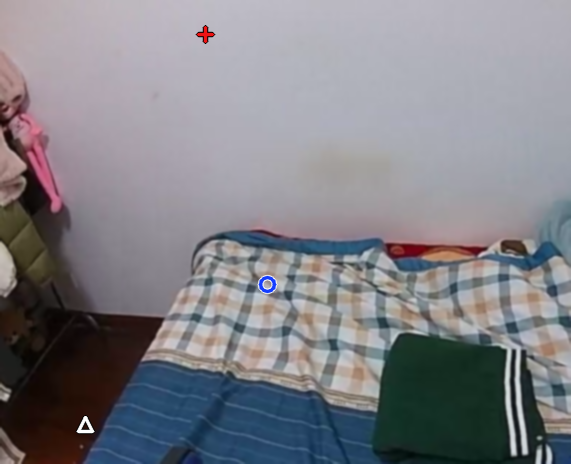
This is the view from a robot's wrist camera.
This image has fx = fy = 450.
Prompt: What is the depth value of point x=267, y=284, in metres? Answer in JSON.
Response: {"value_m": 1.25}

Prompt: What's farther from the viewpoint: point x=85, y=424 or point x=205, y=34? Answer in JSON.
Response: {"value": "point x=85, y=424"}

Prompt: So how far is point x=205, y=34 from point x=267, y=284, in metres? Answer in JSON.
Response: {"value_m": 0.75}

